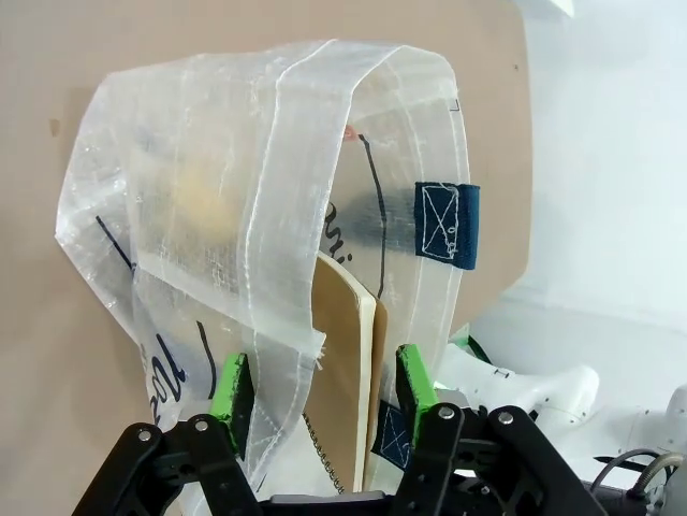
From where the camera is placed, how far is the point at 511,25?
0.59 m

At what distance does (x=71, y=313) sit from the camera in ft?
0.82

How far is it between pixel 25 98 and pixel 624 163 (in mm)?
1294

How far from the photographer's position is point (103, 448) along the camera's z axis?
0.28 metres

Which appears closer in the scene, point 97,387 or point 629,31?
point 97,387

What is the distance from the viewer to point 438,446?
0.09 metres

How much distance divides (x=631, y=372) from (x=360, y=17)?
129.4 centimetres

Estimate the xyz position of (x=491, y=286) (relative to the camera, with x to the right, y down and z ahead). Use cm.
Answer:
(28.1, 4.3, 70.2)

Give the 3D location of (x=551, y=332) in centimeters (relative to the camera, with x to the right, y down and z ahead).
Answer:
(72.9, 24.2, 121.8)

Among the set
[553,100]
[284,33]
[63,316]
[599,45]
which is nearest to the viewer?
[63,316]

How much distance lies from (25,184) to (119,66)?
0.11m

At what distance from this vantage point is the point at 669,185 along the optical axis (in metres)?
0.82

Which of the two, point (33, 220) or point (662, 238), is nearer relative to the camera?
point (33, 220)

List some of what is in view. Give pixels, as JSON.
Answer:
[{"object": "tan notebook", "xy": [344, 356]}]

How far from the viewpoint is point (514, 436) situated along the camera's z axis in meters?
0.09

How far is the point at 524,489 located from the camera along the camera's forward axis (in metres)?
0.08

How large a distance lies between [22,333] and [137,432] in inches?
9.04

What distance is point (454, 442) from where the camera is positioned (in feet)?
0.29
